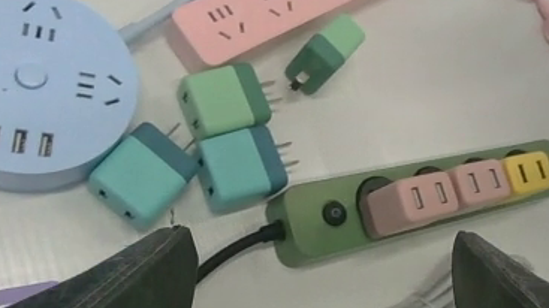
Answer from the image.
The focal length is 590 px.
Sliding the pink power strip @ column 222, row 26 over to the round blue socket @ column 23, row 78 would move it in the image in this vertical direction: down.
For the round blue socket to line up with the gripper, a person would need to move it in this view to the right.
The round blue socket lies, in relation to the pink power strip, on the left side of it in the image.
